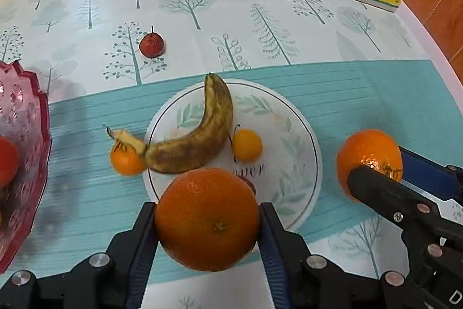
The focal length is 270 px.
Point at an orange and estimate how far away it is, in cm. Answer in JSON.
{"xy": [206, 217], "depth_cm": 9.7}
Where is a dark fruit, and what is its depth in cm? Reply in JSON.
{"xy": [152, 46], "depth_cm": 33.1}
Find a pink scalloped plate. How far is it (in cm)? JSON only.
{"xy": [1, 98], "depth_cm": 26.7}
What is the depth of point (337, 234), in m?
0.260
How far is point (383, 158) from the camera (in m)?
0.126
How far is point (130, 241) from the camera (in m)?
0.088
